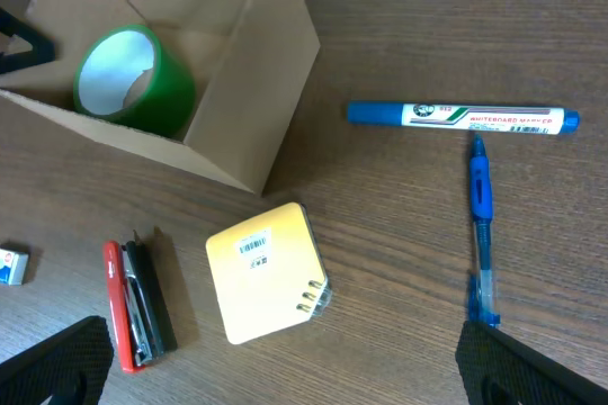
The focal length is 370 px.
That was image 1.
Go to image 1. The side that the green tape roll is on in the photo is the left.
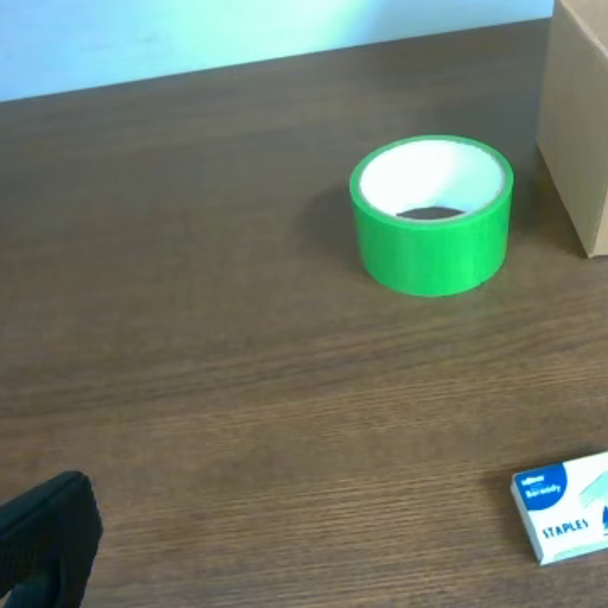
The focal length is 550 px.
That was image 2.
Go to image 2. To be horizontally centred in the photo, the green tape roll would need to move left.
